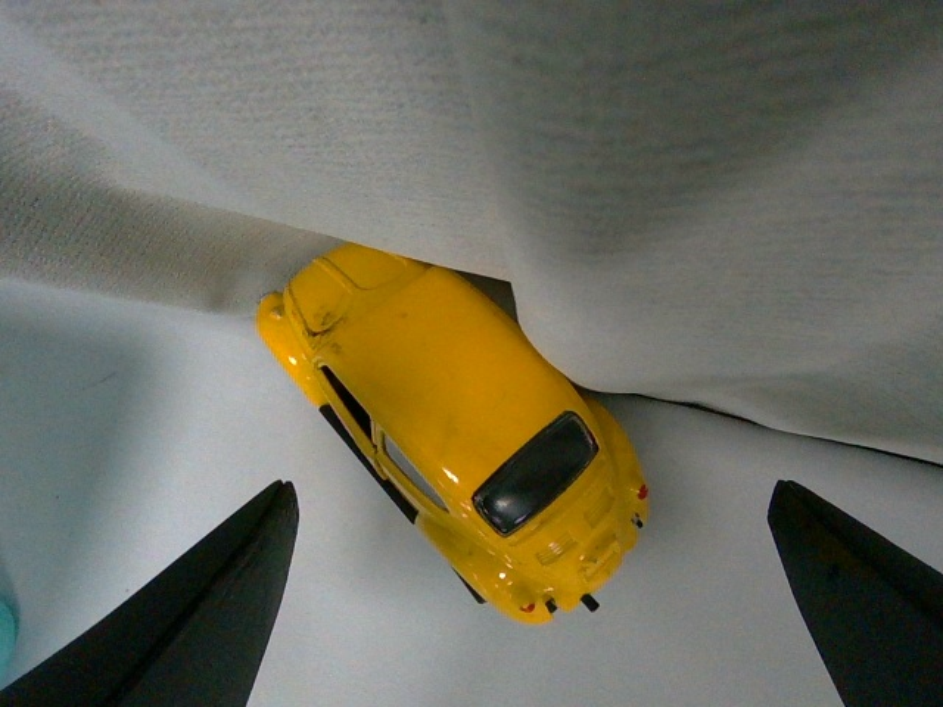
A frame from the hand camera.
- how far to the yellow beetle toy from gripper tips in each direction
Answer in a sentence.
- Your fingertips get to the yellow beetle toy if you move the hand 13 mm to the left, 5 mm up and 6 mm forward.
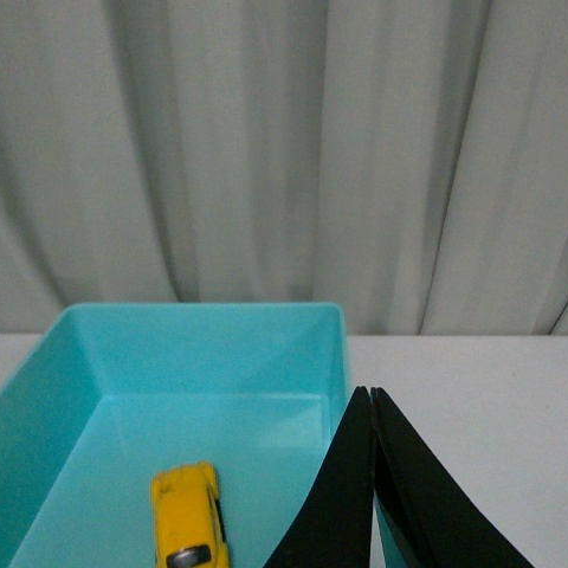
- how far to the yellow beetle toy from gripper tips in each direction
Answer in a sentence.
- Your fingertips get to the yellow beetle toy if you move the hand 90 mm to the left, 212 mm down and 104 mm forward.
